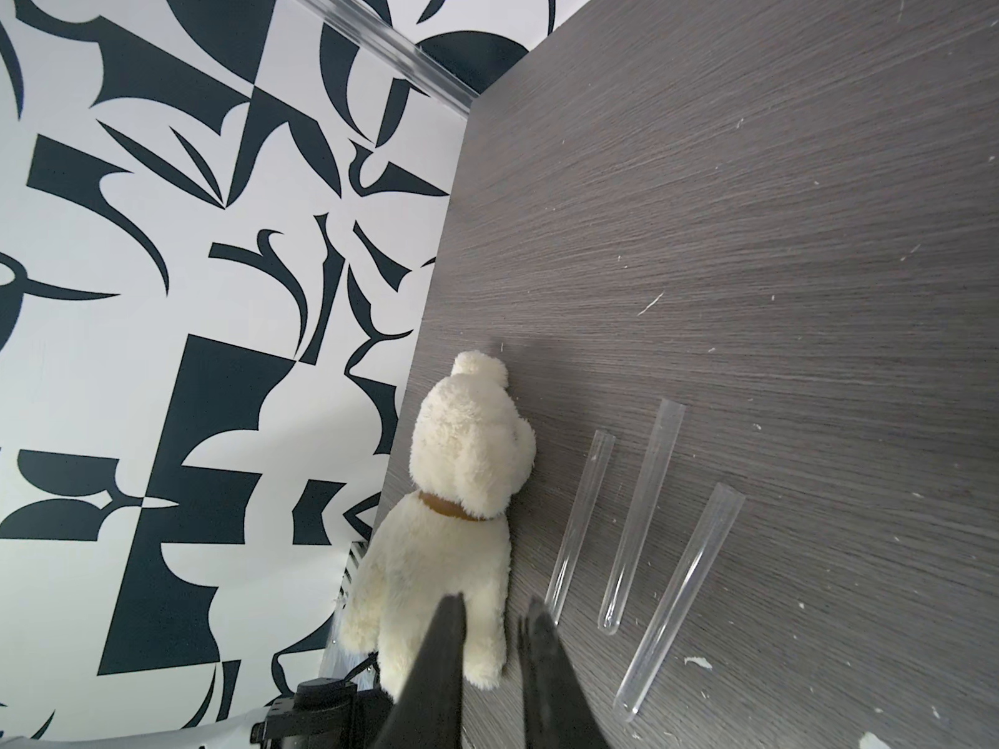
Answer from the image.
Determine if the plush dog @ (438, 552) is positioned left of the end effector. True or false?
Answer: true
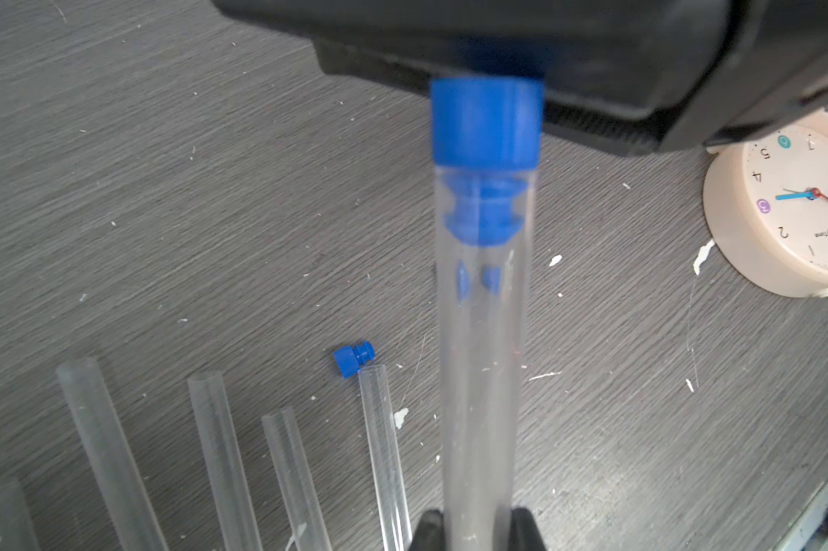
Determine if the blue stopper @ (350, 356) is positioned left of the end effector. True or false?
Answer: true
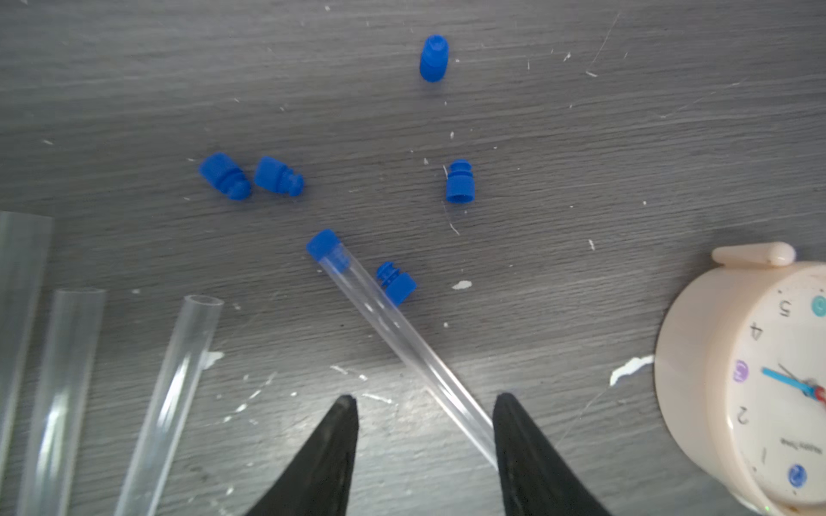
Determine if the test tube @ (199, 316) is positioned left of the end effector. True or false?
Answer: true
